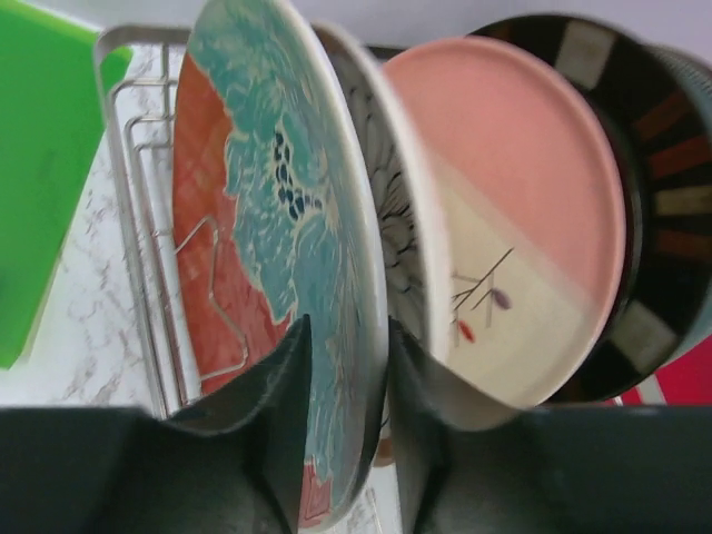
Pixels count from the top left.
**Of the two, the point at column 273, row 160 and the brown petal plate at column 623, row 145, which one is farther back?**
brown petal plate at column 623, row 145

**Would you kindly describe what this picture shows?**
A dark gripper is positioned around the edge of a floral plate in a metal wire rack, with other patterned dishes beside it and a bright green item on a marbled white surface.

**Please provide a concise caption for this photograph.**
Gripper at a rack of decorated plates

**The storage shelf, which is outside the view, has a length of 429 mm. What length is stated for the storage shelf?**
429 mm

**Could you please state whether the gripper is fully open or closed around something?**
Closed around a plate's edge

